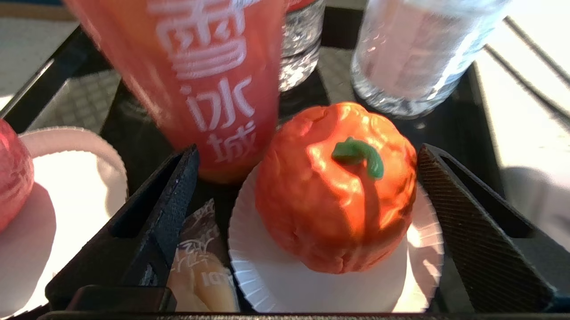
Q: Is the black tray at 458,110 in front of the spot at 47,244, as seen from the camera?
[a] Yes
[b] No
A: [b] No
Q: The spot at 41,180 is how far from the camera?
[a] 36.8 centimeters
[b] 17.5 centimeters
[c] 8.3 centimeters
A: [b] 17.5 centimeters
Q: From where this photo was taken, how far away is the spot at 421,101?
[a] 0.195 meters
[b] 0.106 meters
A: [a] 0.195 meters
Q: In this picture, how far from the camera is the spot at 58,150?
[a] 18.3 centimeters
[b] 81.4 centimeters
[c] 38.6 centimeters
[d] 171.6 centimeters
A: [a] 18.3 centimeters
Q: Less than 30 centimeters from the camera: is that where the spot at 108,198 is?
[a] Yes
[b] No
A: [a] Yes
